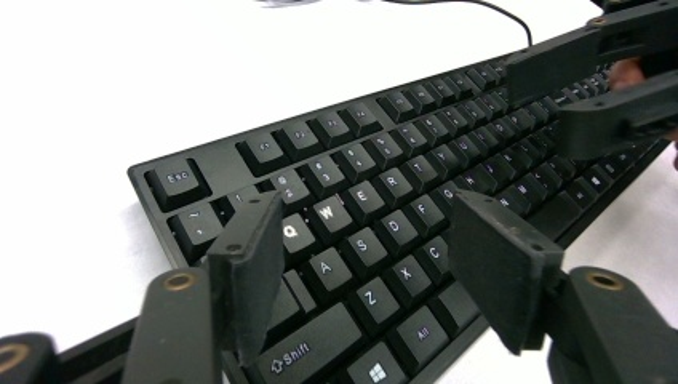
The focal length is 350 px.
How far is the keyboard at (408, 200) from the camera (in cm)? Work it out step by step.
Physical size ~ 13.6 cm
Opposite edges: (376, 93), (455, 357)
Size in the image = sqrt((455 - 376)**2 + (357 - 93)**2) = 276 px
Depth = focal length * physical size / size in the image = 350 * 13.6 / 276 = 17.2 cm
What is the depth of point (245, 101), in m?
0.19
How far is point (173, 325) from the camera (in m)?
0.06
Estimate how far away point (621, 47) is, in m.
0.16
